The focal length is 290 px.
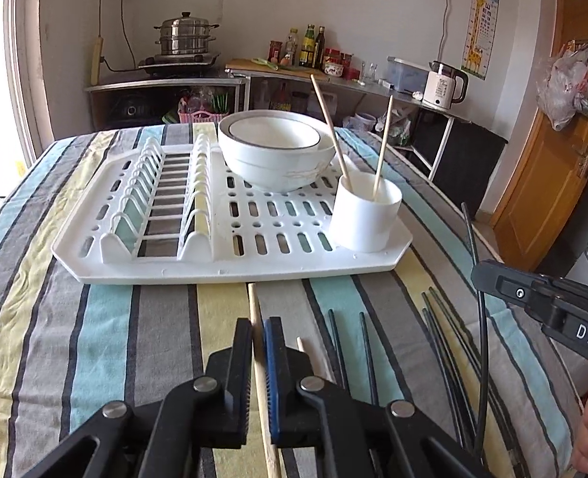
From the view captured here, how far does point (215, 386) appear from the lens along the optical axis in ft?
0.239

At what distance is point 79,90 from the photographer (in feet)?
2.896

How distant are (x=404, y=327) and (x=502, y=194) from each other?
7.123ft

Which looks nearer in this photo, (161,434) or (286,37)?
(161,434)

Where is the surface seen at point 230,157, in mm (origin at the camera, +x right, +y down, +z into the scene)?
(-72, -95, 326)

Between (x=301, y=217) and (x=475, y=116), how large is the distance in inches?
78.64

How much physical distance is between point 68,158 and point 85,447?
52.8 cm

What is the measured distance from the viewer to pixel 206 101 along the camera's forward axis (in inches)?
45.04

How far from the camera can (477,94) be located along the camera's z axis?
1.531 m

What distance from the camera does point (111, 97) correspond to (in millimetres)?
1112

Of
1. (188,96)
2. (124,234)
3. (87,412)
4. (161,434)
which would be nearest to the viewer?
(161,434)

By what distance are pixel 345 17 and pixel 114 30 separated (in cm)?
120.7

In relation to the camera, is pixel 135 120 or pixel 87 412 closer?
pixel 87 412

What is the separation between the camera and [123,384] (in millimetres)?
162

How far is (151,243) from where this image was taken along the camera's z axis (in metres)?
0.268

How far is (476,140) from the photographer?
1.546m

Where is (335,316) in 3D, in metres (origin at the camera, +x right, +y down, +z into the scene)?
(0.037, 0.066, 0.245)

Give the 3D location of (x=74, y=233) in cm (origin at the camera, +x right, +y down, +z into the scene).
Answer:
(-23.0, -0.9, 24.7)

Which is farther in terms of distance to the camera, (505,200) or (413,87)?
(505,200)

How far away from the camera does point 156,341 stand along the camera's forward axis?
195 millimetres

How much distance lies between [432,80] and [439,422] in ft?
4.668

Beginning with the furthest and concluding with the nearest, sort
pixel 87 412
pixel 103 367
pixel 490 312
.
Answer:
1. pixel 490 312
2. pixel 103 367
3. pixel 87 412

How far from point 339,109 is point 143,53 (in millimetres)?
1164
